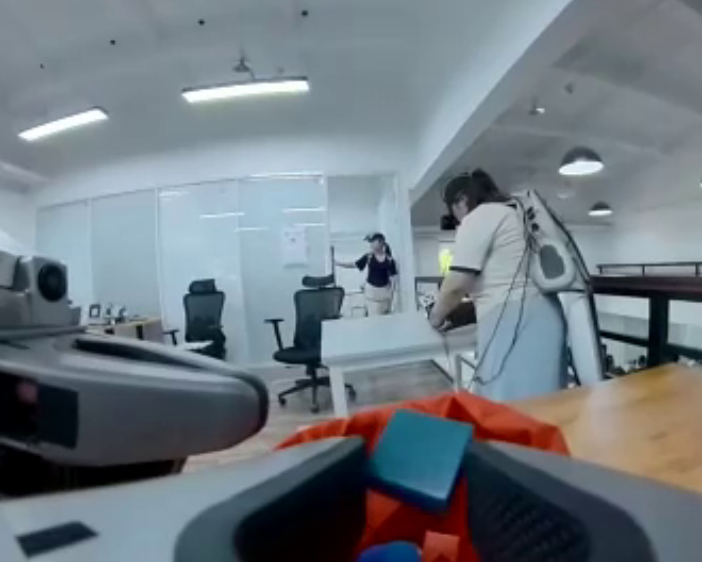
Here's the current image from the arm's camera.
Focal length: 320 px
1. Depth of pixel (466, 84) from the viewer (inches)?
78.8 inches
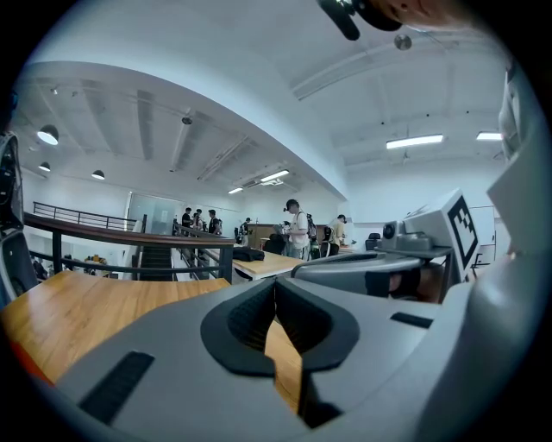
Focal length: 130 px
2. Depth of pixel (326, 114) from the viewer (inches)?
82.6 inches
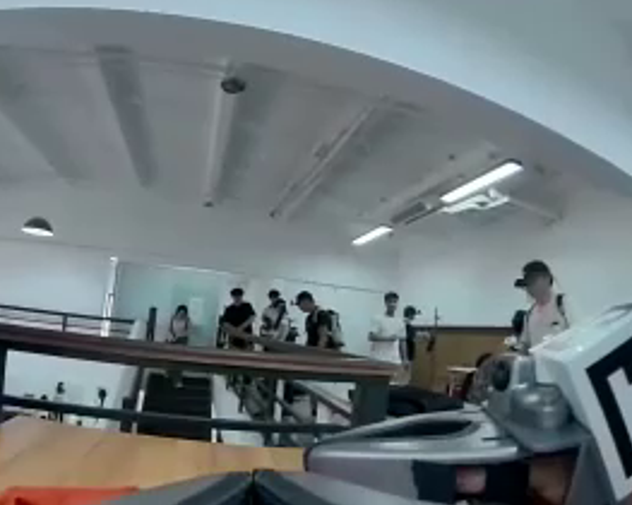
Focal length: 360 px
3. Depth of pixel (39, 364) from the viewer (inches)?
177.5 inches
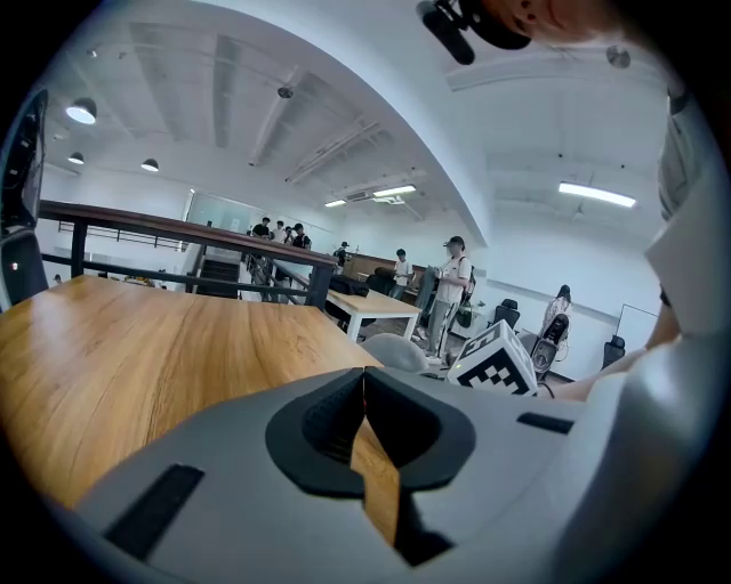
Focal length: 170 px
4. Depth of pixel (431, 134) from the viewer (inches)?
46.5 inches
